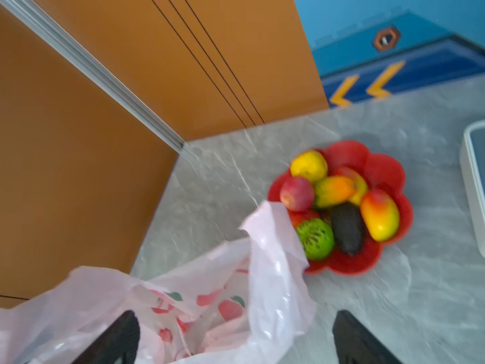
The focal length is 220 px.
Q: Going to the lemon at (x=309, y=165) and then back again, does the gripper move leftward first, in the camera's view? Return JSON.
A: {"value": "no"}
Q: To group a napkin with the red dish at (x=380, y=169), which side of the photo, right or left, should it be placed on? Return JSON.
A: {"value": "right"}
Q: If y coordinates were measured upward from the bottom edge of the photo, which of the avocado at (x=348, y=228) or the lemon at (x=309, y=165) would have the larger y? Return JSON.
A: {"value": "the lemon"}
